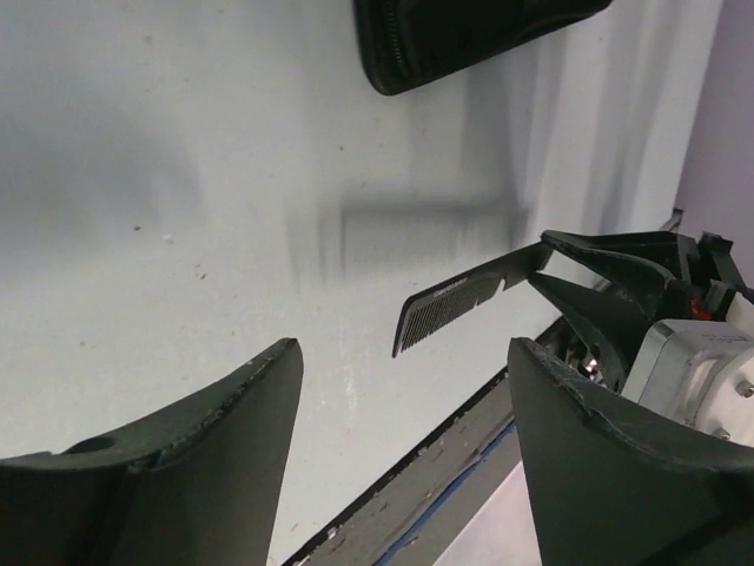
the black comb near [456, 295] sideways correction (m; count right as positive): 0.023
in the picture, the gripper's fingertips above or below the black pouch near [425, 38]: below
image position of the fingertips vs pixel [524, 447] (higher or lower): higher
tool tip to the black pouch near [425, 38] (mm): 126
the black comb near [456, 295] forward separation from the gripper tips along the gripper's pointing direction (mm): 65
